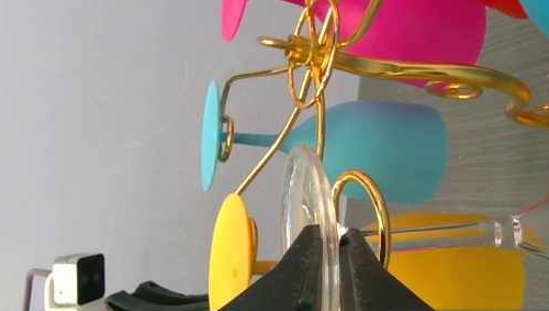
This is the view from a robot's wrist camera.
(1) Depth check: which is nearer the camera, the spot at pixel <137, 32> or the spot at pixel <519, 25>? Tell me briefly.
Solution: The spot at pixel <519, 25>, it seems.
(2) Work out how far the spot at pixel <47, 163> is from the spot at pixel <519, 25>. Use meters. Round it. Tell me briefly.
Solution: About 0.69 m.
(3) Measure the spot at pixel <20, 166> to the spot at pixel <137, 32>, straight line. Use meters. Round it. Tell me briefly.
Solution: Roughly 0.28 m.
(4) Under 1.6 m from the camera, the spot at pixel <142, 11>?
Solution: Yes
